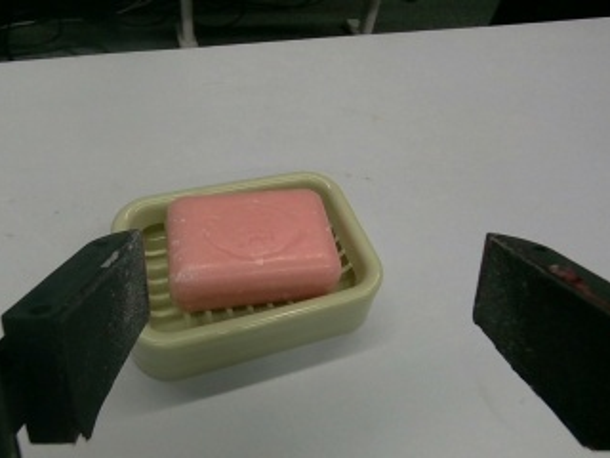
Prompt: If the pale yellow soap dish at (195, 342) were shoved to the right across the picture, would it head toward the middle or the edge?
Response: the middle

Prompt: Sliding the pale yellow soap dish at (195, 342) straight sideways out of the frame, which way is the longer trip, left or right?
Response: right

